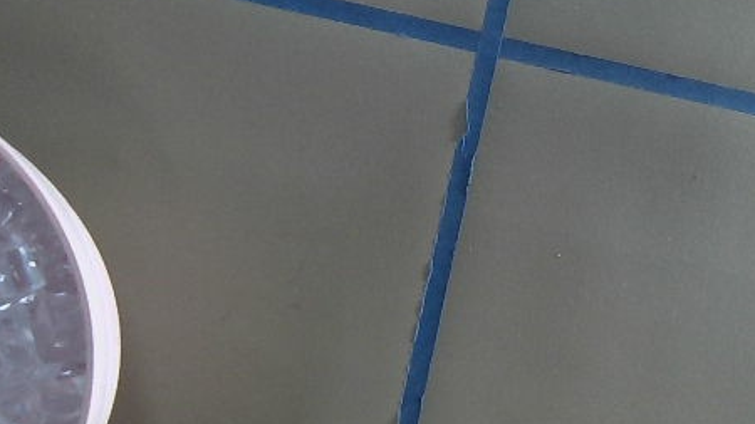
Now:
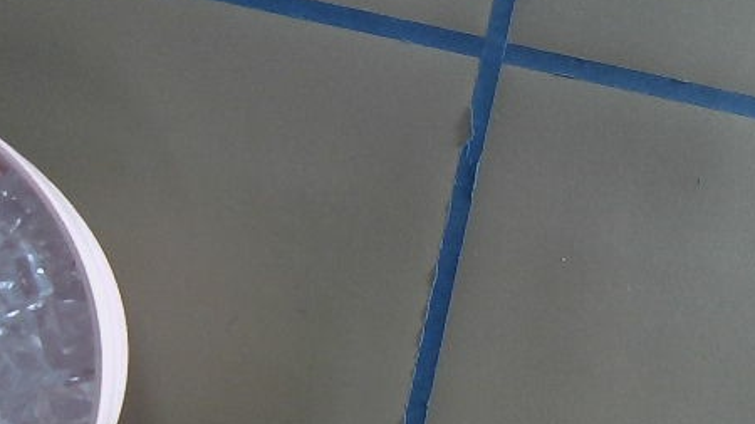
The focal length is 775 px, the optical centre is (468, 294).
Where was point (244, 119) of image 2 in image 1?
[238, 113]
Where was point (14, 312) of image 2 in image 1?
[5, 305]
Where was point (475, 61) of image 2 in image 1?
[471, 55]
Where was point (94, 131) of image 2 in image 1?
[87, 124]
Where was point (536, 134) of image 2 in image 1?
[532, 129]
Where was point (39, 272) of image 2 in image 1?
[31, 265]
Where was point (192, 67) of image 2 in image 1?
[186, 60]
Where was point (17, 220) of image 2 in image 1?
[9, 212]
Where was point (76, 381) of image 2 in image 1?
[68, 375]
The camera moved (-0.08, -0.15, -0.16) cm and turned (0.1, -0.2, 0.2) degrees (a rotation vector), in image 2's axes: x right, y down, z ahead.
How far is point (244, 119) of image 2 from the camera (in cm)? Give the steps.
In image 1: (238, 113)
Lens distortion: small
With the camera's turn undone = (238, 113) rotated by (-0.1, 0.2, -0.2) degrees = (240, 115)
Shift in x = 240 - 244 = -4 px, too small to triangulate
Depth ~ 36.2 cm
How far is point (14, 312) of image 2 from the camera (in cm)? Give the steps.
In image 1: (5, 305)
Lens distortion: small
With the camera's turn undone = (5, 305) rotated by (-0.1, 0.2, -0.2) degrees = (9, 308)
Shift in x = 9 - 14 = -5 px, too small to triangulate
Depth ~ 30.3 cm
